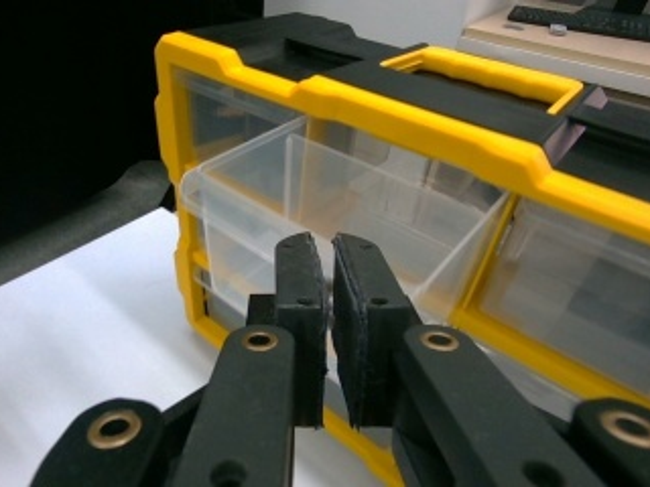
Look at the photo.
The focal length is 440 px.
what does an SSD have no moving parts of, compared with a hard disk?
No spinning platters or moving heads.
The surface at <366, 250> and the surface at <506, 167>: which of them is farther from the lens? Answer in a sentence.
Of the pair the surface at <366, 250> and the surface at <506, 167>, the one farther out is the surface at <506, 167>.
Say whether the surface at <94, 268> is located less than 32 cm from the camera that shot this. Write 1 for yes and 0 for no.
0
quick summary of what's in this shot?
A black gripper is in front of a yellow and black storage case with clear drawers, one pulled out, on a white surface.
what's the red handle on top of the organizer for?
The handle on top is yellow, not red, and it looks meant for carrying.
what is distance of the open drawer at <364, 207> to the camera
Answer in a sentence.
Looking through the camera, the open drawer at <364, 207> is about 24.5 cm away.
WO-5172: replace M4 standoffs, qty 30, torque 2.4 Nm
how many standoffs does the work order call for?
It calls for 30 standoffs.
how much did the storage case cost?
Can't tell from a photo.
